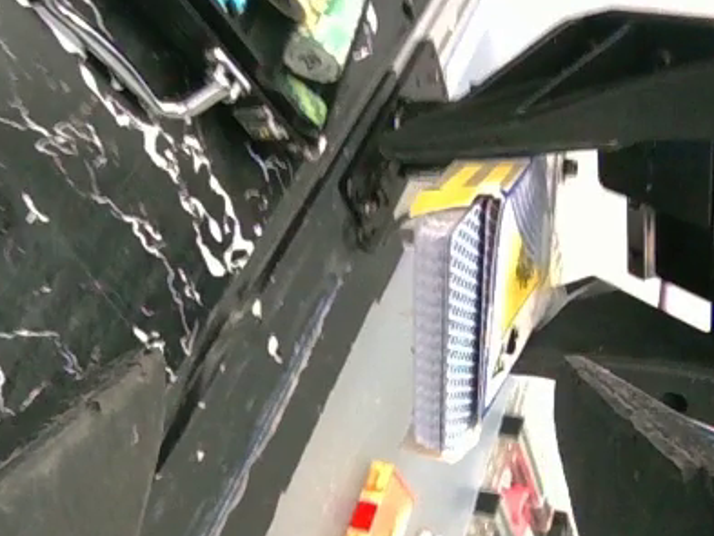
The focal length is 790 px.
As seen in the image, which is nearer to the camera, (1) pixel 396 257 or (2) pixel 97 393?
(2) pixel 97 393

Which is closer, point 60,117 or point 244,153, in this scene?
point 60,117

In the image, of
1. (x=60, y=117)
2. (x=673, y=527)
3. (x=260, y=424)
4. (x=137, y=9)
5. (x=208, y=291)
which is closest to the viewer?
(x=673, y=527)

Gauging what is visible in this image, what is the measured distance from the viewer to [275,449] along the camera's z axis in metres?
0.472

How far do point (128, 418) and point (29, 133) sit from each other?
0.745 feet

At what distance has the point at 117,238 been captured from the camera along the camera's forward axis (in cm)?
36.1

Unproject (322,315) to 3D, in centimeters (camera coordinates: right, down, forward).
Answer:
(-2.2, 3.0, 49.7)

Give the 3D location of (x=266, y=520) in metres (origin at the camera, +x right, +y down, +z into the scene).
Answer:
(-0.054, 0.152, 0.471)

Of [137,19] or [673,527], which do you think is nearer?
[673,527]

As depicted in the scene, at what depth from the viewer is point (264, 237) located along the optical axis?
1.456 feet

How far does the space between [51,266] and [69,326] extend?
0.029 meters

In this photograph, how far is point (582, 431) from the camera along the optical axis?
12.8cm

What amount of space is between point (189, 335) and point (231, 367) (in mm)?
39

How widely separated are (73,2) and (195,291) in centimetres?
14.9

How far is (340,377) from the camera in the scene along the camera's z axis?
51.9 centimetres

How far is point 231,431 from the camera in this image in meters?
0.439

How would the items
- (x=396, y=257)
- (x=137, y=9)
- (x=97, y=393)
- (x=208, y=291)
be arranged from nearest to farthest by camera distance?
(x=97, y=393)
(x=137, y=9)
(x=208, y=291)
(x=396, y=257)

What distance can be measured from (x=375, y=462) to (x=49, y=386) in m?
0.279

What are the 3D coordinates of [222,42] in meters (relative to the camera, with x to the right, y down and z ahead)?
(-0.063, -0.105, 0.366)

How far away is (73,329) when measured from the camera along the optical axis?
0.346 meters

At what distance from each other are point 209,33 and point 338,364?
0.240 metres

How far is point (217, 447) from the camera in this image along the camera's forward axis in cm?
43.0

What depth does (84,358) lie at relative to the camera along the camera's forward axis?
1.158ft
